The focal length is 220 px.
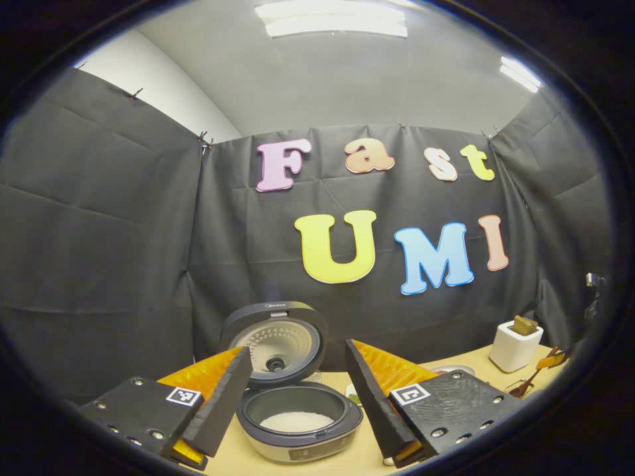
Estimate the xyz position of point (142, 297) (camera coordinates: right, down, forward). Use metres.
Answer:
(-0.673, 0.266, 0.581)

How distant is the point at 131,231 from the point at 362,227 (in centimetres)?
96.2

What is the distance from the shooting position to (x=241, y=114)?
2805 mm

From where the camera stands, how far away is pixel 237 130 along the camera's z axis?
3175 mm

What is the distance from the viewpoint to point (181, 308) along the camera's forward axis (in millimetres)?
771

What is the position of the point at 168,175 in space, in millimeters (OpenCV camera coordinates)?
(-730, -358, 812)

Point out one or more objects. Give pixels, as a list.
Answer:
- rice cooker (297, 429)

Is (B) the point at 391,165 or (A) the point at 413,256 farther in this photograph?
(B) the point at 391,165

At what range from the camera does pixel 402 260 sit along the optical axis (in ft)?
2.821

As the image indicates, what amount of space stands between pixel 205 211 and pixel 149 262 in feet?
1.407

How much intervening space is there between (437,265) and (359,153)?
0.742 metres

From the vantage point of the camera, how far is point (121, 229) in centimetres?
53.8

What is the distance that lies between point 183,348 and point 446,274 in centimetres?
126.0

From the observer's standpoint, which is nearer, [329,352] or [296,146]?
[329,352]

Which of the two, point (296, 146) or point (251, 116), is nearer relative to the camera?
point (296, 146)

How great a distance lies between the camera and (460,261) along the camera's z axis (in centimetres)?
83.1

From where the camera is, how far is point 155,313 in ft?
2.029

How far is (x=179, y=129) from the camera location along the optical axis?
0.886 meters
